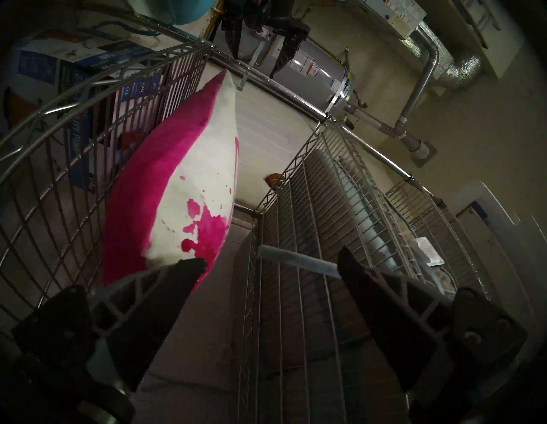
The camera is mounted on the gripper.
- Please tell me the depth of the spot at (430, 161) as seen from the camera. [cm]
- 213.7 cm
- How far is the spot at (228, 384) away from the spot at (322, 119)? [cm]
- 77.9 cm
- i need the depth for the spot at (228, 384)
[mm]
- 511 mm
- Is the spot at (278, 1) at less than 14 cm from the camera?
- no
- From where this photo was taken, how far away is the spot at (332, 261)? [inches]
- 14.1 in
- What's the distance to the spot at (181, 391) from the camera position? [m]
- 0.445 m
